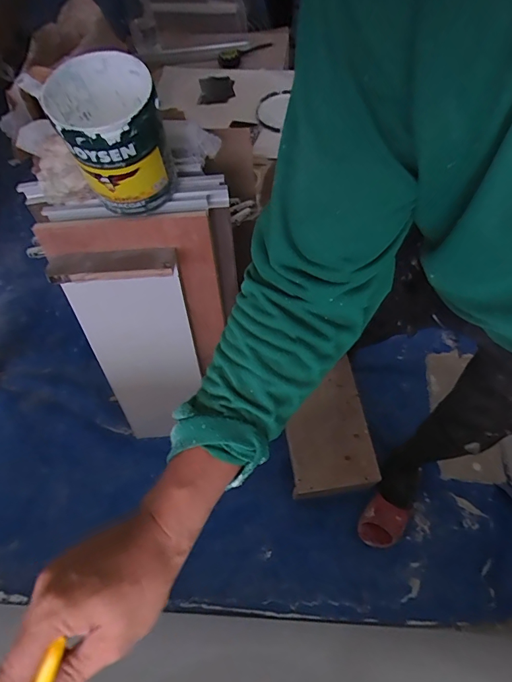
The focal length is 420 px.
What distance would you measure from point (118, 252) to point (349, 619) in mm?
1073

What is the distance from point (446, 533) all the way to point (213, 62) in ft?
5.259

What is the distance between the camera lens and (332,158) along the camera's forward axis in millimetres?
253

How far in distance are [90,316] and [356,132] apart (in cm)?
83.0

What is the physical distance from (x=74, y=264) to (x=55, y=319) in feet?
2.686

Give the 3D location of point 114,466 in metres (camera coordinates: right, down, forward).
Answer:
(-0.450, 0.400, 1.322)

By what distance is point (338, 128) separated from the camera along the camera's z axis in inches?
9.43

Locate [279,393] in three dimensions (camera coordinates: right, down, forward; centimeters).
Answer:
(2.0, 4.4, 35.1)

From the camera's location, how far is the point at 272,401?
1.133ft

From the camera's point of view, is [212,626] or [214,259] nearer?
[214,259]

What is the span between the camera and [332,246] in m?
0.295

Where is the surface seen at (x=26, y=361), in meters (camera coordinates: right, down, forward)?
(-0.808, 0.073, 1.460)

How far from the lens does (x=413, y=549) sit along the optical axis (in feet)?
3.872

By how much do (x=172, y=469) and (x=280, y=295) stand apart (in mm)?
170

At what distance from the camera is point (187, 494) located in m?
0.323

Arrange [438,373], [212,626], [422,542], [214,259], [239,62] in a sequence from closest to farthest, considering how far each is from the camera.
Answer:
[214,259]
[212,626]
[422,542]
[239,62]
[438,373]

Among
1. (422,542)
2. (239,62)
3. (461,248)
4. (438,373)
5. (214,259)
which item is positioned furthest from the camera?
(438,373)

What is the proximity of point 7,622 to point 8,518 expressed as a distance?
0.291 metres

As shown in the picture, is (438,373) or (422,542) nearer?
(422,542)

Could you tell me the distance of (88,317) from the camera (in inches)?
37.21

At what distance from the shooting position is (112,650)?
27.8 centimetres

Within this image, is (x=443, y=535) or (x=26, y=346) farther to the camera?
(x=26, y=346)

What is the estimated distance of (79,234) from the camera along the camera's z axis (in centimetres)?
83.7
